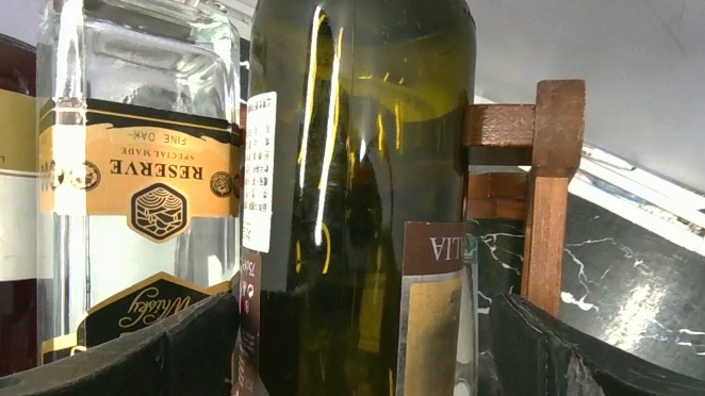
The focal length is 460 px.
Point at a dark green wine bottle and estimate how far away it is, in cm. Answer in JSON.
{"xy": [363, 52], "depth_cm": 12.1}
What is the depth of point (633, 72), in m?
0.274
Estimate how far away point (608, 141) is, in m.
0.387
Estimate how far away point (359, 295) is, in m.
0.126
